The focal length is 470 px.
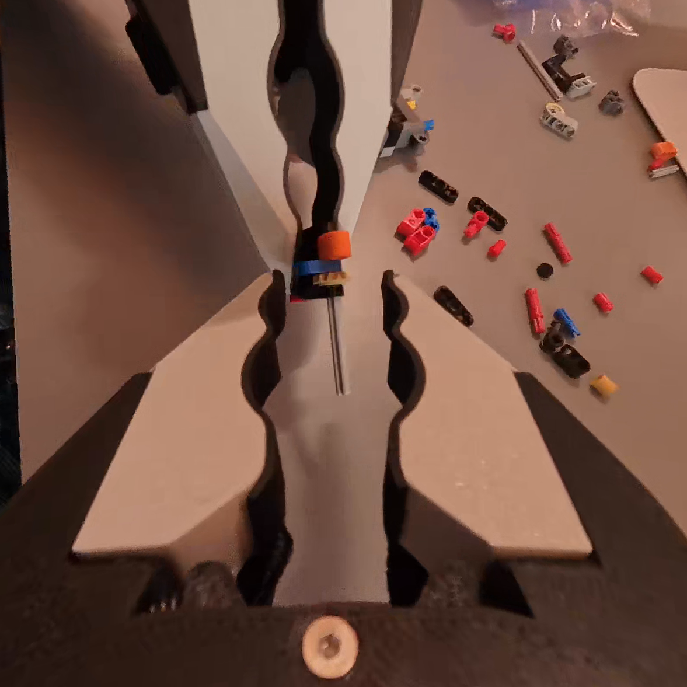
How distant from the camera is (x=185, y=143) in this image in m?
0.226

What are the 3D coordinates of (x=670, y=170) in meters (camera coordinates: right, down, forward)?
(0.210, -0.112, 0.300)

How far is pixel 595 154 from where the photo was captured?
29.4 centimetres

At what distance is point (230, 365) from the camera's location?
0.309 feet

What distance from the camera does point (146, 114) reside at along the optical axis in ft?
0.745

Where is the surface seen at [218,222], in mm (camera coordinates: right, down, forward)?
(-58, -56, 213)

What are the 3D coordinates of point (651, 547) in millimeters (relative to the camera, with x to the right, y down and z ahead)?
(42, 27, 65)

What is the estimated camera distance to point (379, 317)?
213mm

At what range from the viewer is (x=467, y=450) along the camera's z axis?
0.256 feet

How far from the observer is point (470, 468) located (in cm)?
7.5

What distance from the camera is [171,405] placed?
0.085m

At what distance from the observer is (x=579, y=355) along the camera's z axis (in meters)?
0.220
